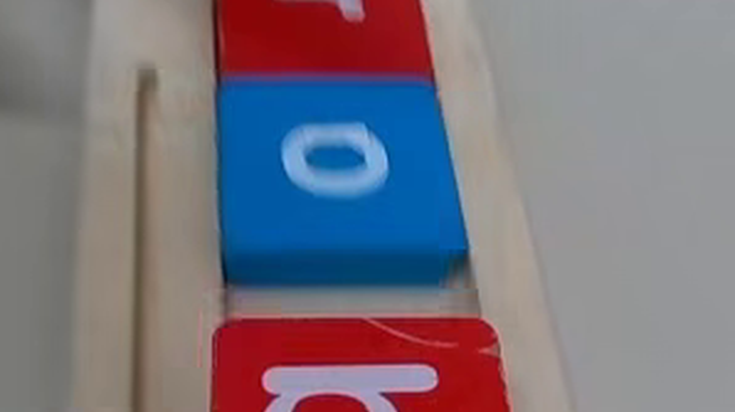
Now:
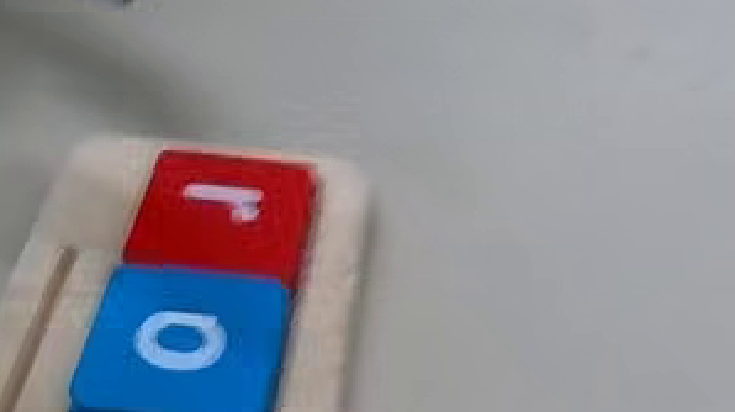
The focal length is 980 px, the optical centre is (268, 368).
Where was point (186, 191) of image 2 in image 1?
out of view
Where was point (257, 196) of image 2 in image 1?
out of view
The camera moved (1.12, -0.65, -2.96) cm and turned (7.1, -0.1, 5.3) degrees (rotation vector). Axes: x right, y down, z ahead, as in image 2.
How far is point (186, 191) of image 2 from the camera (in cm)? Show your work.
Same point in image 1: out of view, so can't triangulate
Depth ≈ 18.4 cm
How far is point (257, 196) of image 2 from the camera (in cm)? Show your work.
Same point in image 1: out of view, so can't triangulate
Depth ≈ 18.4 cm
